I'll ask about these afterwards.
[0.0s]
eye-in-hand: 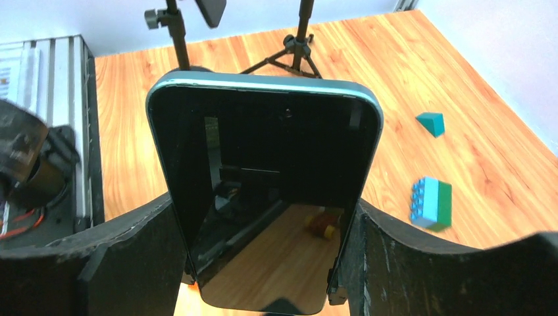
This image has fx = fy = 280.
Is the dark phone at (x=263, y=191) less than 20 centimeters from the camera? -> yes
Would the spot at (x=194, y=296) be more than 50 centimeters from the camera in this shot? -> no
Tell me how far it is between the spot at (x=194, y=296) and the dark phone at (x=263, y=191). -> 27.8 centimeters
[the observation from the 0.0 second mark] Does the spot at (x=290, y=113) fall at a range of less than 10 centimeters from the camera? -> yes
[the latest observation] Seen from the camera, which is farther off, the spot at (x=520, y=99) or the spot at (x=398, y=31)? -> the spot at (x=398, y=31)
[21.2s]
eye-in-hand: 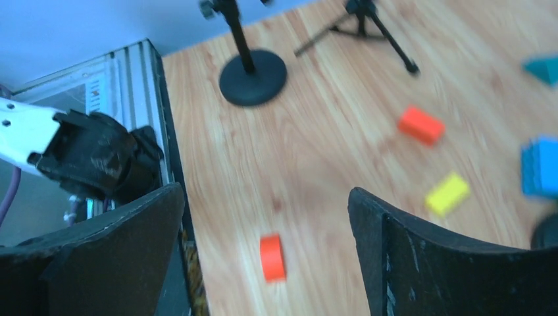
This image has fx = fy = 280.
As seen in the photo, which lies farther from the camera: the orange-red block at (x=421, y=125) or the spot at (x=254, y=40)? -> the spot at (x=254, y=40)
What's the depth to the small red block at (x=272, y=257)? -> 32.9 centimeters
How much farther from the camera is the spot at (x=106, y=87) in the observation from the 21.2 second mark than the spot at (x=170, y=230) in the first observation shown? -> 39.8 centimeters
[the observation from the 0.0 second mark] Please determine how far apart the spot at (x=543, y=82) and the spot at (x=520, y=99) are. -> 4.4 centimeters
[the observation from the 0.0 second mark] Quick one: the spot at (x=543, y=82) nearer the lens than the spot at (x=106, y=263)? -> no
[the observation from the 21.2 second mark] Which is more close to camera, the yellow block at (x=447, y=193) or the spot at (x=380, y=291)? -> the spot at (x=380, y=291)
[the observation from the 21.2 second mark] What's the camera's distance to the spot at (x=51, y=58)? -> 52.7 centimeters
